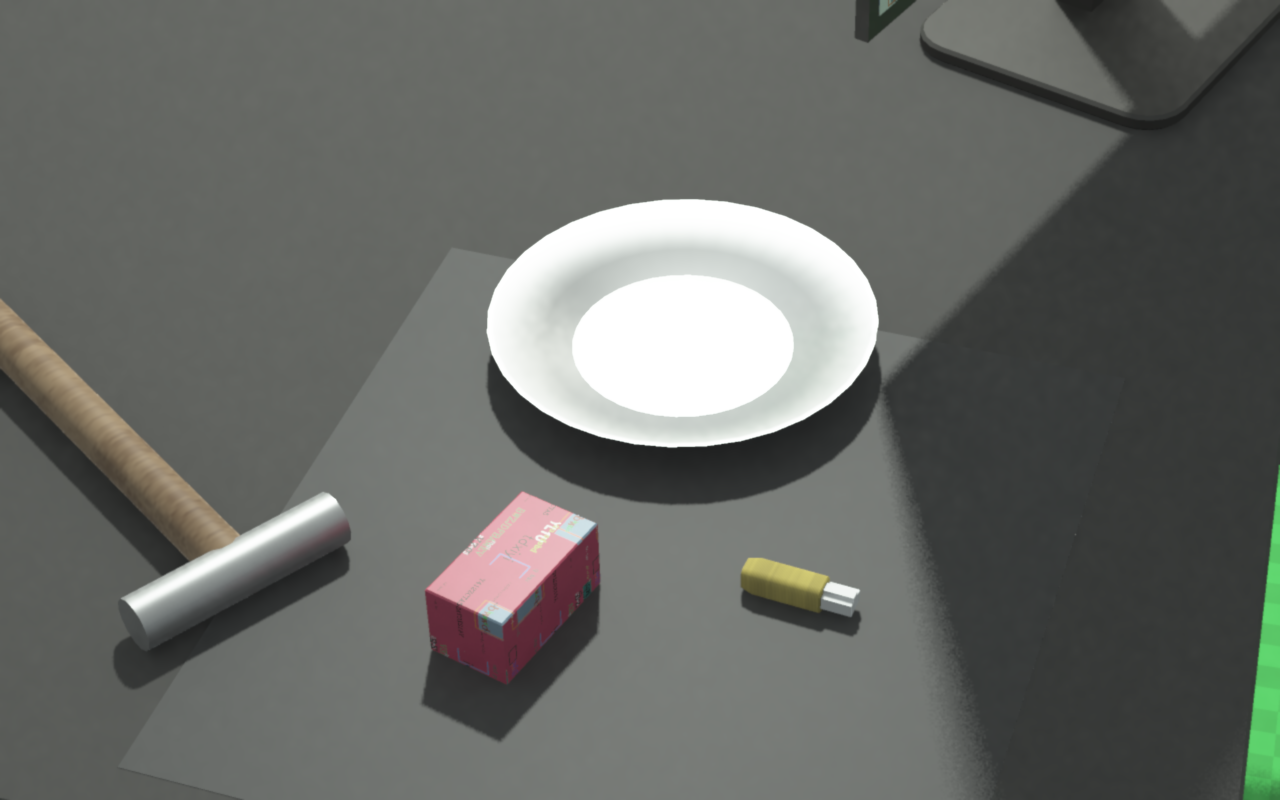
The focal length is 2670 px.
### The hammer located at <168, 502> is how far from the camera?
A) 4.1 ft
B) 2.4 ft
A

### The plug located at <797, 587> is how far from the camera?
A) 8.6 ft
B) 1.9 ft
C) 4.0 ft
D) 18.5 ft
C

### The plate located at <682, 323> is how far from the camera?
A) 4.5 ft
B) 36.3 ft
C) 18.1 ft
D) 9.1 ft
A

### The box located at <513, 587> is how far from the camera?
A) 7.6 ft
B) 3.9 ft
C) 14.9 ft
B

